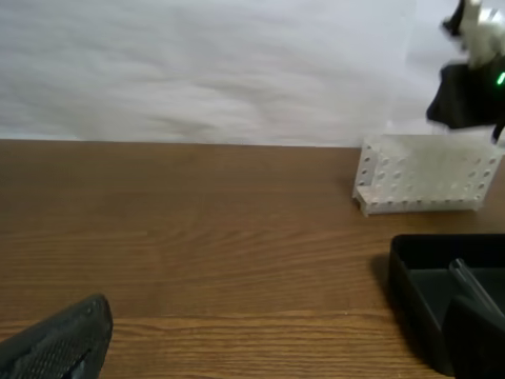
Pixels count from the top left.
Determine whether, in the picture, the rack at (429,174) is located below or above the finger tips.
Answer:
Above.
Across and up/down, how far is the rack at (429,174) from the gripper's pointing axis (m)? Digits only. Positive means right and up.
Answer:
[0.18, -0.11]
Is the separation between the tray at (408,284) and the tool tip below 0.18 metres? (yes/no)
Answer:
No.
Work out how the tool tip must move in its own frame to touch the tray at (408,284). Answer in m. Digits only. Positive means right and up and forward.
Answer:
[0.11, -0.14, 0.17]
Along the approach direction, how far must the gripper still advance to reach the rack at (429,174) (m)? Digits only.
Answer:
0.35
